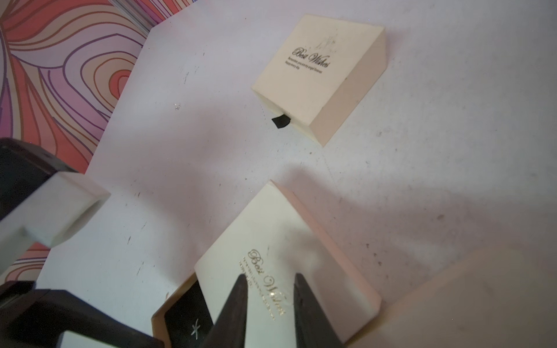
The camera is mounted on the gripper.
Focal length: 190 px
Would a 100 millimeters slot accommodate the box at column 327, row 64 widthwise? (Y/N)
Y
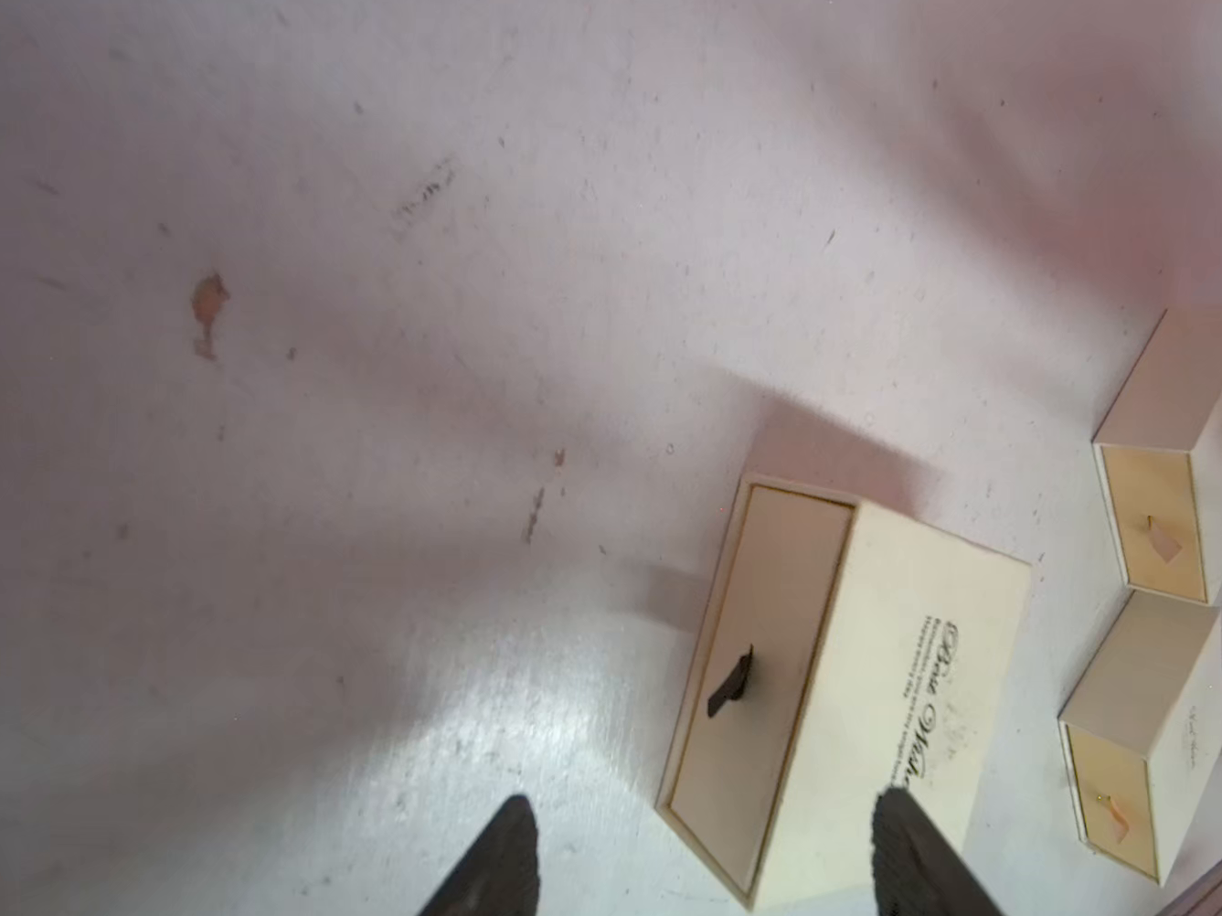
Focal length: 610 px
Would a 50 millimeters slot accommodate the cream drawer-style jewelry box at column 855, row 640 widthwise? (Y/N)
N
